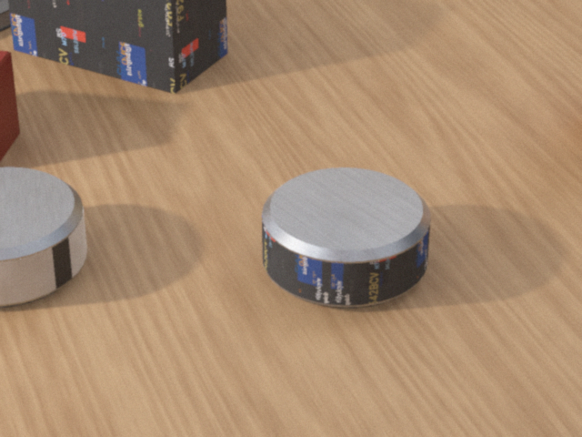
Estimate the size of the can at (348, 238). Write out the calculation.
Real span ≈ 8.3 cm
Opposite edges: (262, 238), (428, 238)
Apparent span = 428 - 262 = 166 px
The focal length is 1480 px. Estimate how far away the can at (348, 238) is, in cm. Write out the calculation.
Depth = focal length · real span / apparent span = 1480 · 8.3 / 166 = 74.0 cm
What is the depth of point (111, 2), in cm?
90.4
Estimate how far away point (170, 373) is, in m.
0.69
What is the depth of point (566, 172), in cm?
83.9
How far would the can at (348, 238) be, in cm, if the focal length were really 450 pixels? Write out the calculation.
Depth = focal length · real span / apparent span = 450 · 8.3 / 166 = 22.5 cm
